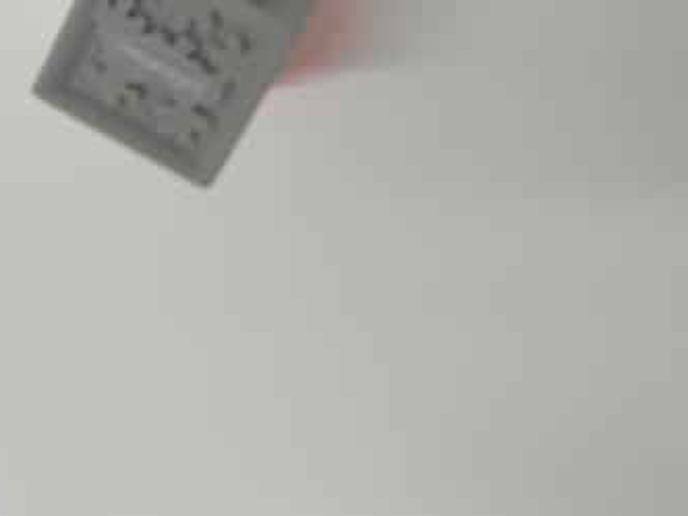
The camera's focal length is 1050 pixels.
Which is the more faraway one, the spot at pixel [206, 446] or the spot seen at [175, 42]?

spot at pixel [206, 446]

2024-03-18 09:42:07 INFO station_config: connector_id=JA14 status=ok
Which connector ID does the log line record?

The log line records the connector ID JA14.

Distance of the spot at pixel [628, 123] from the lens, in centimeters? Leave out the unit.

39.3

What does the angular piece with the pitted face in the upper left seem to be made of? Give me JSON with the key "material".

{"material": "plastic"}

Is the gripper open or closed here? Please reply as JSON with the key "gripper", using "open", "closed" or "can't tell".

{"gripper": "can't tell"}

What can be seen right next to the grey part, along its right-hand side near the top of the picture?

A blurry reddish patch

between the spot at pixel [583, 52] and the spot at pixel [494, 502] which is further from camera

spot at pixel [494, 502]

